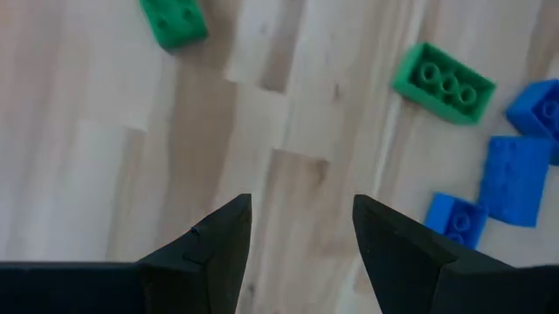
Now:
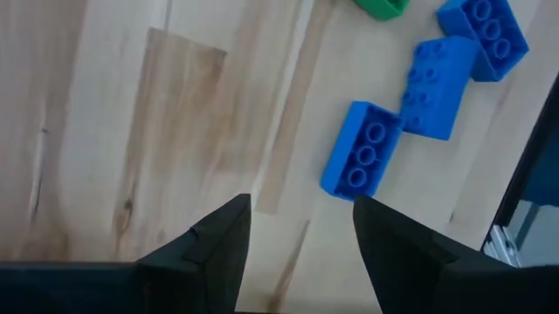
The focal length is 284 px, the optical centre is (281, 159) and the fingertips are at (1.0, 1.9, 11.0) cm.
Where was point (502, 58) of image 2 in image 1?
out of view
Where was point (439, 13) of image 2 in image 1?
[509, 114]
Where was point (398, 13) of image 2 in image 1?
[475, 123]
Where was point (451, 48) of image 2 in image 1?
[526, 147]
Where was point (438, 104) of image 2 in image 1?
[521, 192]
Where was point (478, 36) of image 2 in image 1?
[550, 131]
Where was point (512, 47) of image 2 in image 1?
out of view
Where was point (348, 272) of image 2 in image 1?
out of view
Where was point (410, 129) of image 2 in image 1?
[493, 216]
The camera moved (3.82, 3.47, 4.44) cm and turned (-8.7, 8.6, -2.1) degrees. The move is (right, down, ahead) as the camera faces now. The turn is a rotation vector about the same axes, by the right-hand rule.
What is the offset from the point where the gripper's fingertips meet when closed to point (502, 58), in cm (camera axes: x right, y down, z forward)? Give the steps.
Same point in image 1: out of view, so can't triangulate
Estimated depth ~ 19.5 cm
Right of the camera ~ 15.4 cm
Down from the camera ~ -7.1 cm
From the fingertips = (right, down, depth) - fingertips = (15.4, -7.1, 19.5) - (1.0, 1.9, 11.0) = (14.4, -9.0, 8.5) cm
Would closing now pinch that exact spot? no
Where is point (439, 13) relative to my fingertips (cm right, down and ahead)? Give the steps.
Same point in image 1: (509, 114)
Lens distortion: small
Corrected for the turn = (509, 114) rotated by (8.7, -8.6, 2.1) degrees = (454, 82)
Parallax in y = 82 - 13 = 69 px
Pixels from centre = 82 - 159 = -77 px
Depth = (focal length * move down - pixels from centre * move ahead) / parallax = (284 * 3.47 - (-77) * 4.44) / 69 = (985.48 - (-341.88)) / 69 = 1327.36 / 69 = 19.2 cm
Right of the camera ~ 10.8 cm
Down from the camera ~ -10.0 cm
From the fingertips = (right, down, depth) - fingertips = (10.8, -10.0, 19.2) - (1.0, 1.9, 11.0) = (9.8, -11.9, 8.2) cm
Would closing now pinch that exact spot? no
